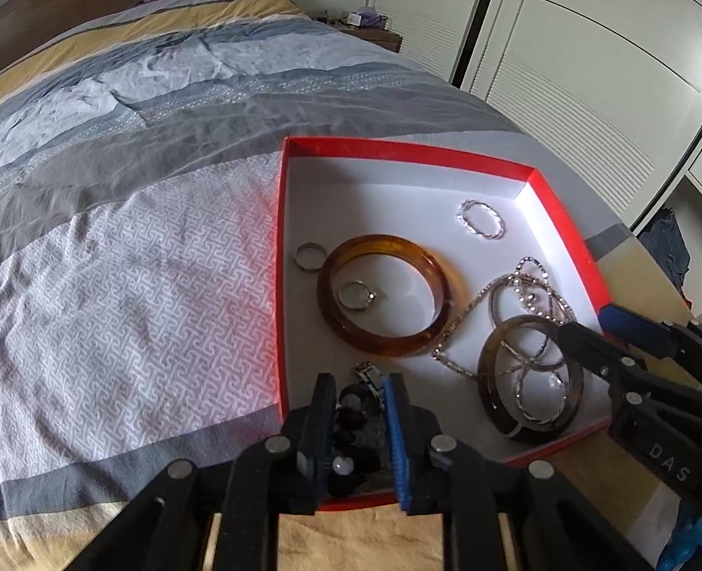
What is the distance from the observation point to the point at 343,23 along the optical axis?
1257 millimetres

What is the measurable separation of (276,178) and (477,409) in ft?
0.653

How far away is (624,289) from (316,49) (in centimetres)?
64.0

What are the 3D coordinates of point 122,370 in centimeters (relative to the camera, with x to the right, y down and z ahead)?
(-11.6, 4.1, 13.0)

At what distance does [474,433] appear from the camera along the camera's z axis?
0.143 m

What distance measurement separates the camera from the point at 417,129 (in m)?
0.307

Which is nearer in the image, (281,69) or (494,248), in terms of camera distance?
(494,248)

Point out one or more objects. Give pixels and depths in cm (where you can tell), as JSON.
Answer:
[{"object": "red box", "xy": [563, 229], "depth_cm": 20.3}, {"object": "amber bangle", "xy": [389, 347]}, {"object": "dark horn bangle", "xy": [491, 366]}]

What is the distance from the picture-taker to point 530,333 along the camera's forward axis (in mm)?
180

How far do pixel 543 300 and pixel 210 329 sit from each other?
211 millimetres

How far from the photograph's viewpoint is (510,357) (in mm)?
169

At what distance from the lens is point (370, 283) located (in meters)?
0.184

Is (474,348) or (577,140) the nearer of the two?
(474,348)

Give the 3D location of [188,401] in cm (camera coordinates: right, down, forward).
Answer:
(-7.6, 5.3, 13.0)

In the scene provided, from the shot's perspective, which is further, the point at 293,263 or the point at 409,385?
the point at 293,263

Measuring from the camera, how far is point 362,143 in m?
0.204

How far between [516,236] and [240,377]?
8.62 inches

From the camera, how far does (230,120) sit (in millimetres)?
272
